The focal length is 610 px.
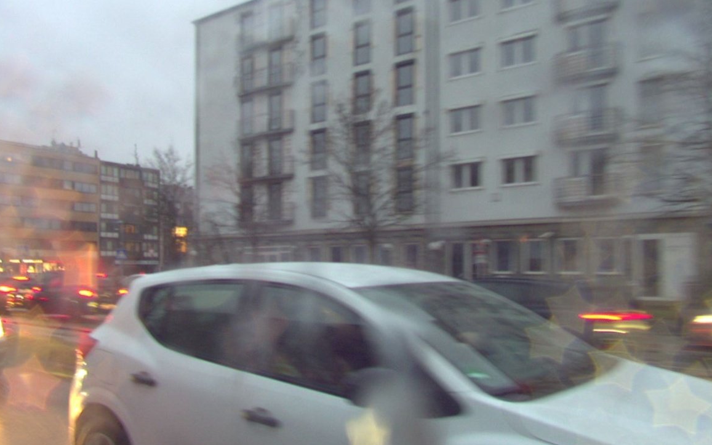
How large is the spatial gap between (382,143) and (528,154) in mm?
7953

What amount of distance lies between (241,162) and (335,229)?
8.85 m

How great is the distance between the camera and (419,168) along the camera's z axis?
108ft

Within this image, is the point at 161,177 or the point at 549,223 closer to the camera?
the point at 549,223

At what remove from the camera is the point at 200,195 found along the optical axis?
4168 cm

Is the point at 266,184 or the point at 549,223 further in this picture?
the point at 266,184

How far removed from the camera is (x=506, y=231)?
99.1 ft

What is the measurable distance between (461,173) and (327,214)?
7780 mm

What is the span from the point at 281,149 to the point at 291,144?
346 cm

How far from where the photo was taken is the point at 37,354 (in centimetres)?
900

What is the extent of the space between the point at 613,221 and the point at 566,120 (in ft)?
16.1

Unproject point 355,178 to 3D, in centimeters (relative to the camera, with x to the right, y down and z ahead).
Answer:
(-7, -205, 2946)

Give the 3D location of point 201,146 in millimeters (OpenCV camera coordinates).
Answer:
(-10719, -5126, 41940)

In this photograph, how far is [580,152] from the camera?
2877cm

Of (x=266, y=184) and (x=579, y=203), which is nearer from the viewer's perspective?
(x=579, y=203)

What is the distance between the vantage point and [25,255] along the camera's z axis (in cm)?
4055

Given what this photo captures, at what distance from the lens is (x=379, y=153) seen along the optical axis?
1348 inches

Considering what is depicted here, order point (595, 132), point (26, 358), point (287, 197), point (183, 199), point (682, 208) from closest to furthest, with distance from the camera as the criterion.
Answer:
point (26, 358), point (682, 208), point (595, 132), point (287, 197), point (183, 199)

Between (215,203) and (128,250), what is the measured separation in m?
8.19

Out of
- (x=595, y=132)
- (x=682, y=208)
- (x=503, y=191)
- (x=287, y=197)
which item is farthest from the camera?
(x=287, y=197)

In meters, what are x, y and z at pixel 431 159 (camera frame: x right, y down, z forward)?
(3.86, -3.17, 32.60)

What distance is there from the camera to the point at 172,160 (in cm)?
4509

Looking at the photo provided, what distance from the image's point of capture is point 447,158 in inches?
1262
